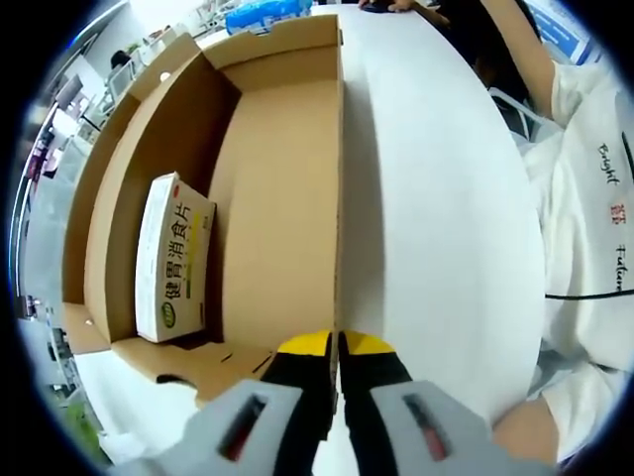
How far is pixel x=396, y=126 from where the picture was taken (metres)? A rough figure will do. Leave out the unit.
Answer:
0.18
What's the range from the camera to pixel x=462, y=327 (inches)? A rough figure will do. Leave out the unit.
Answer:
5
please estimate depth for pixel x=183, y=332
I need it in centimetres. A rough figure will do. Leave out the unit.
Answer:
12
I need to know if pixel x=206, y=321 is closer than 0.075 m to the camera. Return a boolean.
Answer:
false
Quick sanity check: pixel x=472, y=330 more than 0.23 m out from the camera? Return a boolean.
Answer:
false
